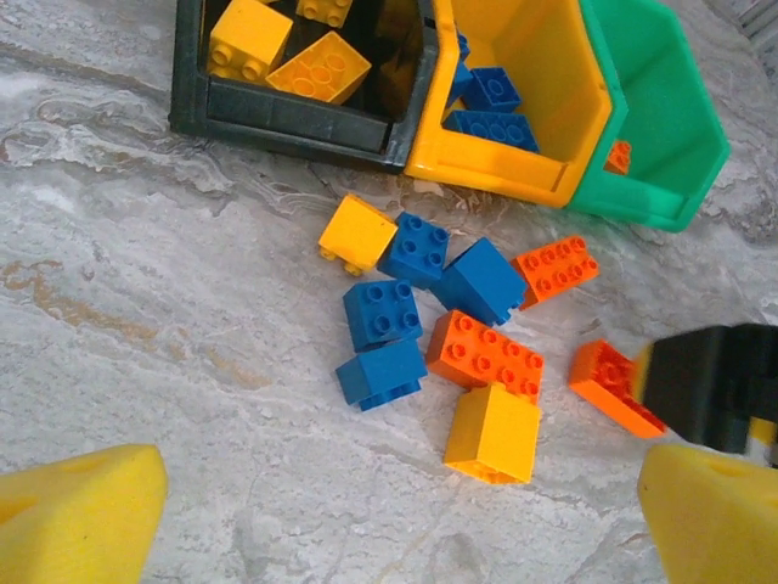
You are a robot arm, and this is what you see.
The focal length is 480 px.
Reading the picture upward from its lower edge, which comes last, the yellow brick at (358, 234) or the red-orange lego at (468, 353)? the yellow brick
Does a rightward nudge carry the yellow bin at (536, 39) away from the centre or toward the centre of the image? away from the centre
